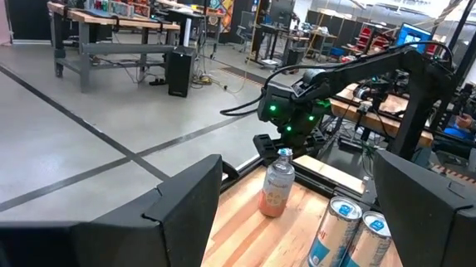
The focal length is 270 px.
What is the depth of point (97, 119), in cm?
260.0
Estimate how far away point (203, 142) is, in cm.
268.2
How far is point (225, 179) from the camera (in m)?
0.707
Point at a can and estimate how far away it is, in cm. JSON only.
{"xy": [341, 220], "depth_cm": 41.7}
